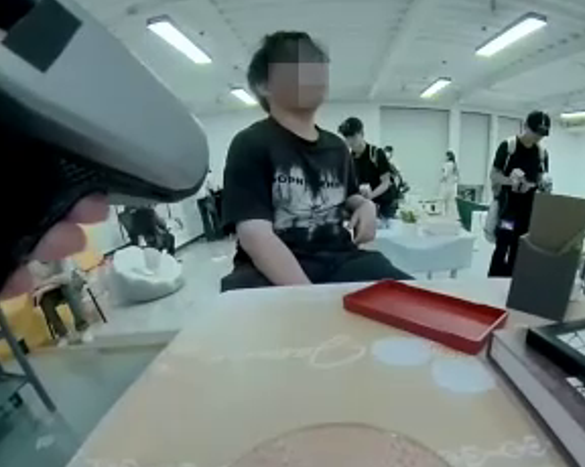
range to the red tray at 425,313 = 357 millimetres
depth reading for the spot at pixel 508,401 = 184 millimetres
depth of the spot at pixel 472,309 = 344 millimetres
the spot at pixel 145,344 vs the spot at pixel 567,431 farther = The spot at pixel 145,344
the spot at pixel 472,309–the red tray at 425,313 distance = 64 millimetres
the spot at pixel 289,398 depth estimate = 232 millimetres
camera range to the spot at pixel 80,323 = 2295 millimetres
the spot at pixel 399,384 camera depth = 231 millimetres
